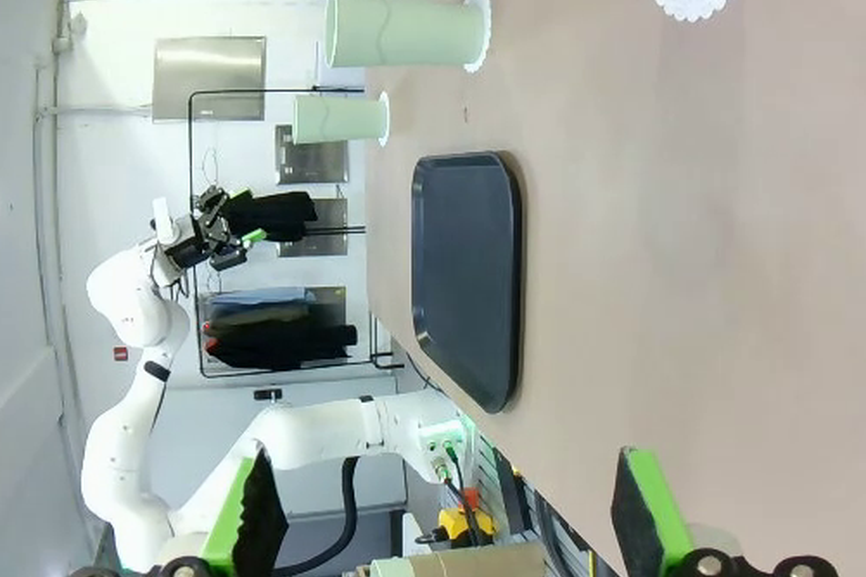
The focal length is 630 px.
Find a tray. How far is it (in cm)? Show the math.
Location: (469, 278)
Edge pixels: (467, 152), (467, 394)
Apparent size = 394 - 152 = 242 px
Physical size: about 26.7 cm
Depth = focal length * physical size / apparent size = 630 * 26.7 / 242 = 69.5 cm
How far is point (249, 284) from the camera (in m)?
4.359
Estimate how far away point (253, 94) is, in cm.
416.2
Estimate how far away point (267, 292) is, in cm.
439.6
